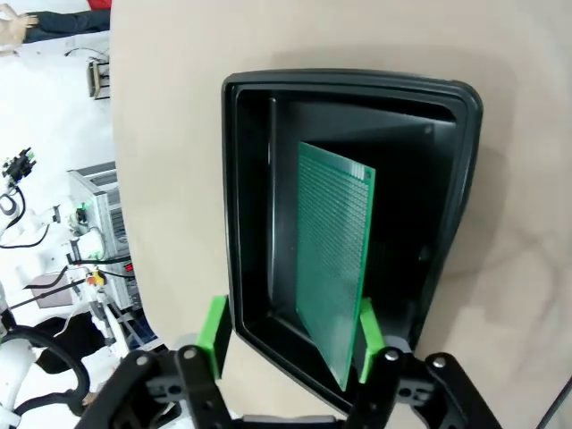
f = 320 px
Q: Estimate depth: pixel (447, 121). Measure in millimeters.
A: Looks like 119 millimeters.
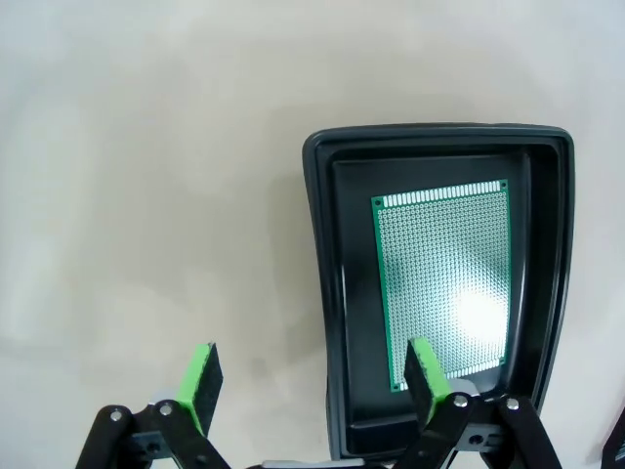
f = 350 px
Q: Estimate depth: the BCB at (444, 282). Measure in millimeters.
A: Looks like 187 millimeters.
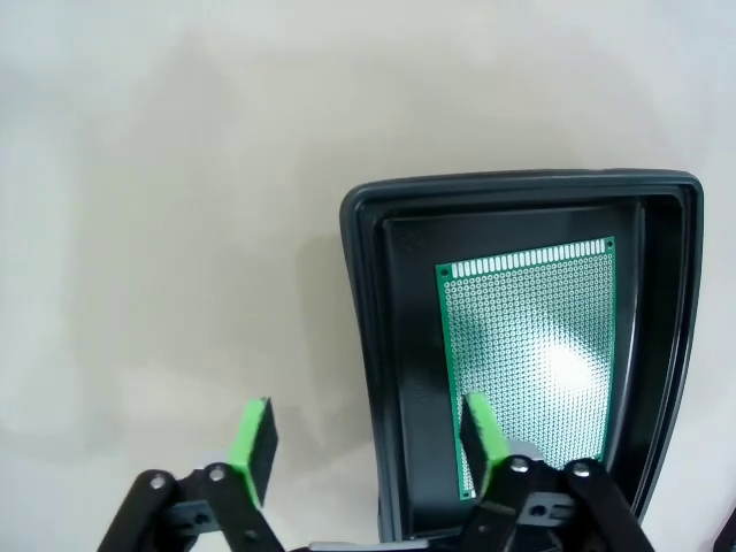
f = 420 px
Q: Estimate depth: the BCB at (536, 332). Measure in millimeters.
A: Looks like 164 millimeters.
